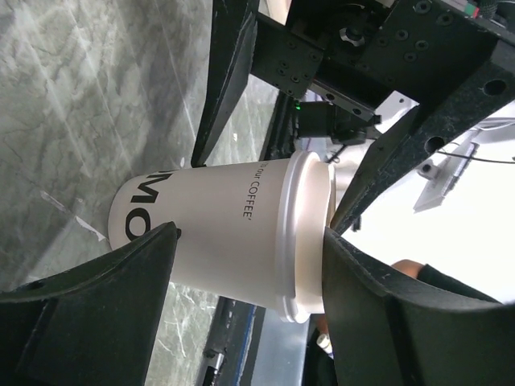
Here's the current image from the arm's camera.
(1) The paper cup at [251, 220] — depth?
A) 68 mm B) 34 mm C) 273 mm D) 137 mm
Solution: D) 137 mm
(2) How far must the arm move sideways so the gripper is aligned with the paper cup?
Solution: right: 4 mm
